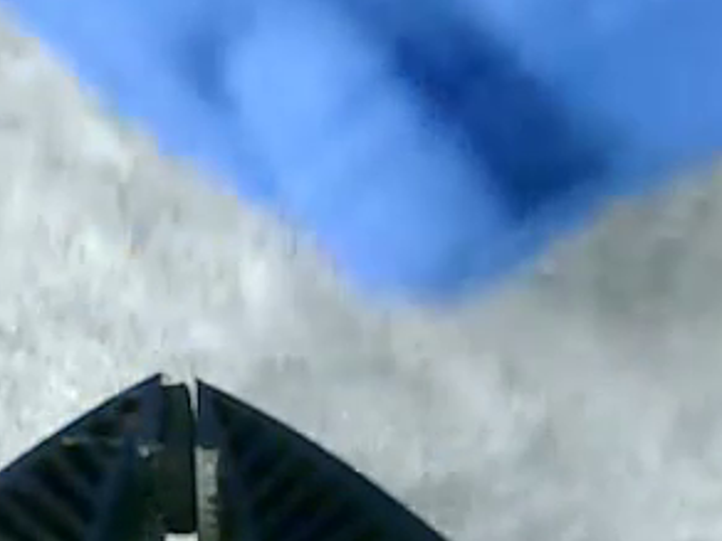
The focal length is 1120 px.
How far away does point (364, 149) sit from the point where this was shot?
The camera is separated from point (364, 149) by 0.139 m.
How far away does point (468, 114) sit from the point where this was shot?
The camera is separated from point (468, 114) by 0.134 m.
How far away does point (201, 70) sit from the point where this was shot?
The camera is separated from point (201, 70) by 0.139 m.
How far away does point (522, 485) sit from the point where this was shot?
The camera is separated from point (522, 485) by 0.180 m.
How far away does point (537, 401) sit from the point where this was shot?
The camera is separated from point (537, 401) by 0.167 m.
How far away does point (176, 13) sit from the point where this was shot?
The camera is separated from point (176, 13) by 0.134 m.
